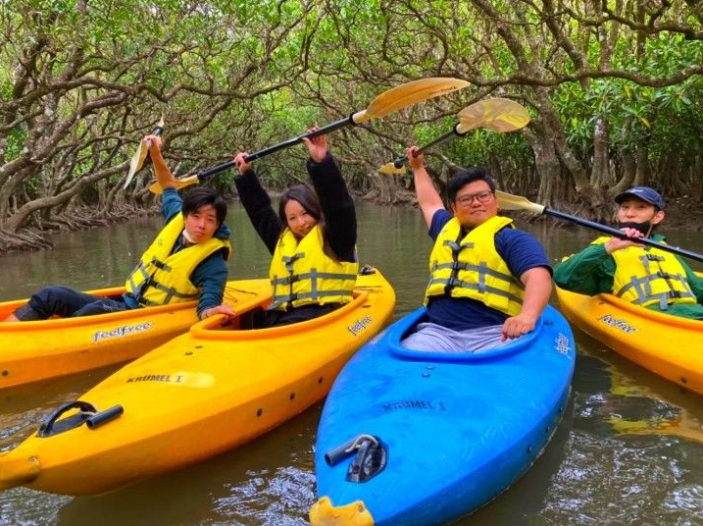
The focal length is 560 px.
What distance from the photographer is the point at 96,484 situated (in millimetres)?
2014

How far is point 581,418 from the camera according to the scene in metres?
2.88

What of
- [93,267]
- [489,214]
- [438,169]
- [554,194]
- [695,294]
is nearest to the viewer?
[489,214]

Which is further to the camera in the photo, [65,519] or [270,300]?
[270,300]

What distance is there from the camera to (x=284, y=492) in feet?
7.45

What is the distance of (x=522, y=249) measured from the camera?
9.01ft

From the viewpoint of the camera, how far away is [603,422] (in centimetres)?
282

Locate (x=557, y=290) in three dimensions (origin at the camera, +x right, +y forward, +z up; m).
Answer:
(1.71, 4.70, -0.23)

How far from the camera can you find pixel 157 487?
2.29m

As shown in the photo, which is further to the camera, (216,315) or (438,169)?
(438,169)

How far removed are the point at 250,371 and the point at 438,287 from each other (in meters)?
1.07

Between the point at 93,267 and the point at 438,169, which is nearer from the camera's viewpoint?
the point at 93,267

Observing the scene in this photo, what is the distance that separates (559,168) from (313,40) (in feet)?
19.7

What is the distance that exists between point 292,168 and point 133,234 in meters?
20.3

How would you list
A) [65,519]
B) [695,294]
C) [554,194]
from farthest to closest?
[554,194]
[695,294]
[65,519]

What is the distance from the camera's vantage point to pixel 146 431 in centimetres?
212

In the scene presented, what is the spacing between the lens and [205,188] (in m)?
3.80

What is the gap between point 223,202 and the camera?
380cm

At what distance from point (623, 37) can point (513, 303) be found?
10.3 meters

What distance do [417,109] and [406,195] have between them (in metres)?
5.68

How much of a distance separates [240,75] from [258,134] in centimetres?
1576

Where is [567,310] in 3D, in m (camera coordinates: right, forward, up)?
(1.70, 4.45, -0.37)

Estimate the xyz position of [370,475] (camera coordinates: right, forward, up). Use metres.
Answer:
(0.06, 1.68, -0.63)
